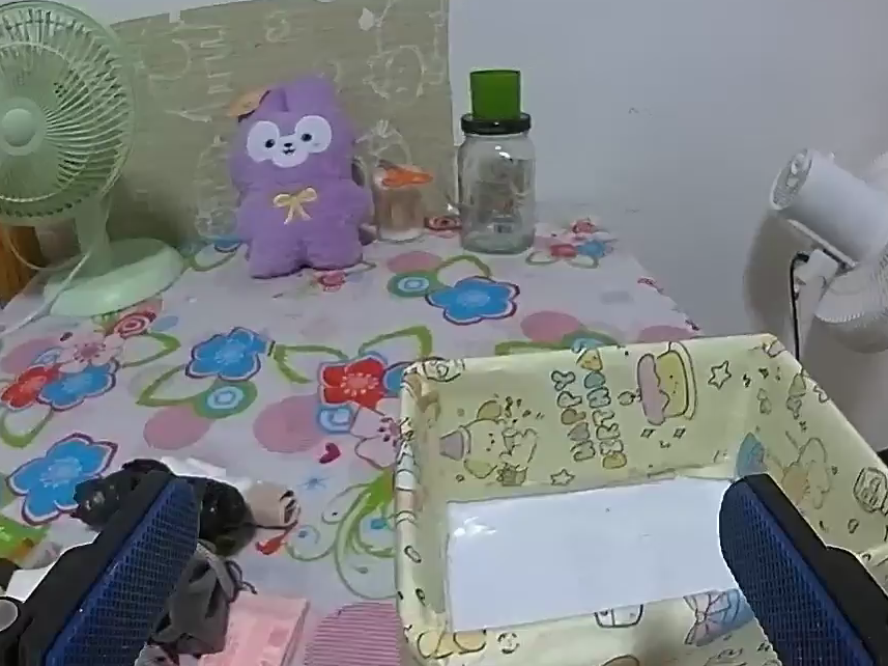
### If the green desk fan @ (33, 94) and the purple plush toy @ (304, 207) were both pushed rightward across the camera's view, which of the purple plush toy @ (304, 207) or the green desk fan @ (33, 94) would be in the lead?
the purple plush toy

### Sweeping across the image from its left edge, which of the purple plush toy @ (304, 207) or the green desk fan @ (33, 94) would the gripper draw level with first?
the green desk fan

